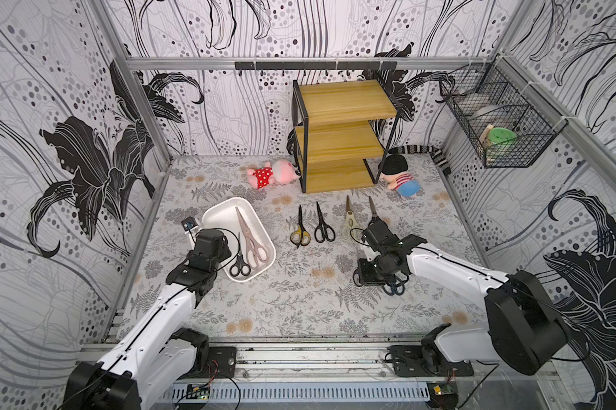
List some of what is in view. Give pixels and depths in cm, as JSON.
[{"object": "yellow handled scissors", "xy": [301, 237], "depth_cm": 98.0}, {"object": "all black scissors", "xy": [324, 231], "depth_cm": 100.1}, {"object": "pink plush doll red dress", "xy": [281, 171], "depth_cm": 109.6}, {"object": "white slotted cable duct", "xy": [248, 391], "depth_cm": 71.9}, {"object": "black wire basket", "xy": [511, 121], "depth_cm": 90.1}, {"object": "black hook rail", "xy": [238, 66], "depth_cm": 92.5}]
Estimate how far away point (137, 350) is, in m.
0.449
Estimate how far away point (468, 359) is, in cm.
57.2
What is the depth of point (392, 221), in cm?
103.2
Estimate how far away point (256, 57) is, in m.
0.941
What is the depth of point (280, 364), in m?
0.765
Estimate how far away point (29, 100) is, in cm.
61.0
